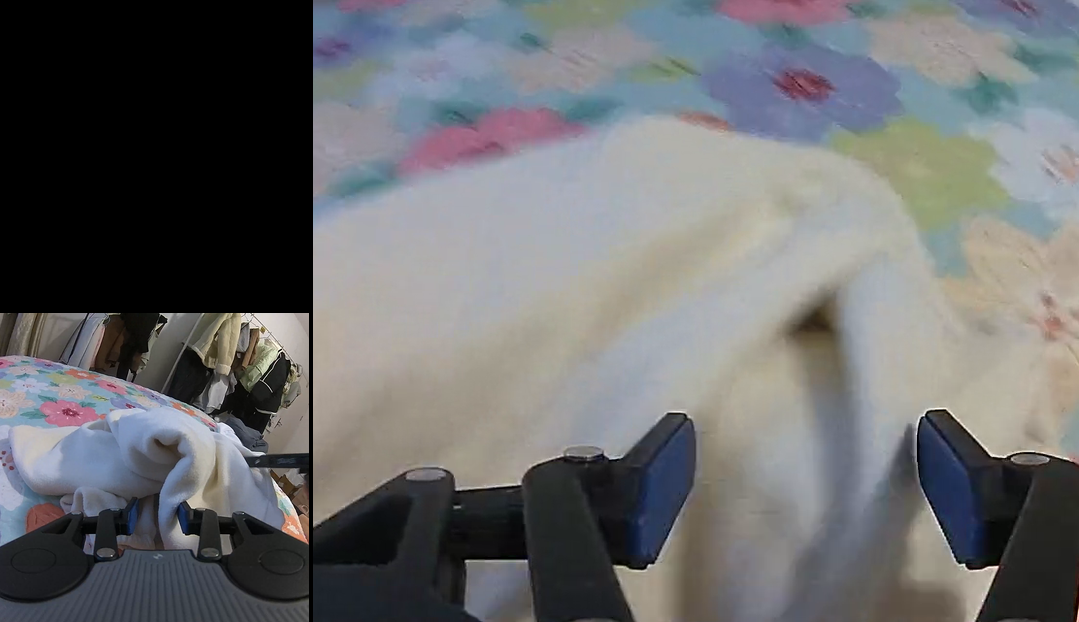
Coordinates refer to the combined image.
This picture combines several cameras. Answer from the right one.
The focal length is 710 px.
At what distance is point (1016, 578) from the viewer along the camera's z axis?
63 millimetres

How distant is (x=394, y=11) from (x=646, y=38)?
40.4 centimetres

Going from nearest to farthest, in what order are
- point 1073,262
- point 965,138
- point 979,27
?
point 1073,262
point 965,138
point 979,27

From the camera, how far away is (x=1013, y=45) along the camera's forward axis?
60.5cm

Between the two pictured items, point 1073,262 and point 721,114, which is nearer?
point 1073,262

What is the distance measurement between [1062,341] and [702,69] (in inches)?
14.90

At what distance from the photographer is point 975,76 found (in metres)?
0.557

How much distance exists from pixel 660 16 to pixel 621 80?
0.487ft

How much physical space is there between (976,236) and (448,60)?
533mm

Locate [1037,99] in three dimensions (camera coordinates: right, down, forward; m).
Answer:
(0.279, -0.174, 0.526)

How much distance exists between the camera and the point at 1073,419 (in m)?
0.304

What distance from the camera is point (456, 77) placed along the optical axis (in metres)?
0.627

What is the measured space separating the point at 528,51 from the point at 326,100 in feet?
0.706

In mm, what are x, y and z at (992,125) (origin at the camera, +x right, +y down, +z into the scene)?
(222, -140, 497)

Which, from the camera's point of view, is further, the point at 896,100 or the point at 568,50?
the point at 568,50

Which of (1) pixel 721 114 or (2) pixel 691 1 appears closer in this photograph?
(1) pixel 721 114

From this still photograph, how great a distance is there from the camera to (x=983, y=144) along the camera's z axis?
477 millimetres

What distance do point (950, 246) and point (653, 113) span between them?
0.834ft

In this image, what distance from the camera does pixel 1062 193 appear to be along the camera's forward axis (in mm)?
430

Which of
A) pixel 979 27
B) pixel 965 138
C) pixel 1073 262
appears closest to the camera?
pixel 1073 262

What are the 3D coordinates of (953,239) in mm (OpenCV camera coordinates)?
(152, -42, 403)

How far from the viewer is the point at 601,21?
691mm

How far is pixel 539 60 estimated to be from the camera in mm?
636
